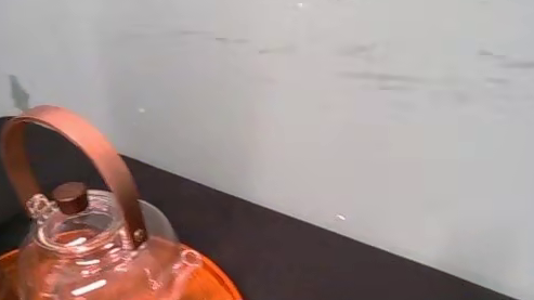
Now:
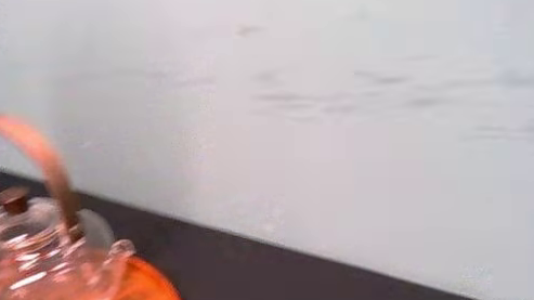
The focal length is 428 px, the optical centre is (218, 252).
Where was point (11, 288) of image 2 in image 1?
[72, 294]
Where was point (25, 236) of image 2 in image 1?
[84, 240]
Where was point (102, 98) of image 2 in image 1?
[159, 61]
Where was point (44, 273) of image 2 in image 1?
[106, 281]
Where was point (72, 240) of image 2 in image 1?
[134, 246]
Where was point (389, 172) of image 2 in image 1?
[501, 175]
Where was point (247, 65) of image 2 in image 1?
[335, 36]
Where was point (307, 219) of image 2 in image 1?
[388, 215]
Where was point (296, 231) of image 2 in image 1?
[373, 226]
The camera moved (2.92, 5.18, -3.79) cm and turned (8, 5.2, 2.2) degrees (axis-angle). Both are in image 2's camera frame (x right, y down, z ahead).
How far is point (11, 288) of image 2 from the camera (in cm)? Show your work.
In image 1: (72, 294)
Lens distortion: small
Without the rotation = (72, 294) rotated by (-8, -5.2, -2.2) degrees = (26, 365)
Shift in y = 365 - 288 = 77 px
Pixels from centre = 365 - 252 = 113 px
Depth = (focal length · move down - pixels from centre · move ahead) / shift = (428 · 5.18 - 113 · (-3.79)) / 77 = (2217.04 - (-428.27)) / 77 = 2645.31 / 77 = 34.4 cm
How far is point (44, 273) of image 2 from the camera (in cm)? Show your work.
In image 1: (106, 281)
Lens distortion: small
Without the rotation = (106, 281) rotated by (-8, -5.2, -2.2) degrees = (63, 349)
Shift in y = 349 - 273 = 76 px
Pixels from centre = 349 - 252 = 97 px
Depth = (focal length · move down - pixels from centre · move ahead) / shift = (428 · 5.18 - 97 · (-3.79)) / 76 = (2217.04 - (-367.63)) / 76 = 2584.67 / 76 = 34.0 cm
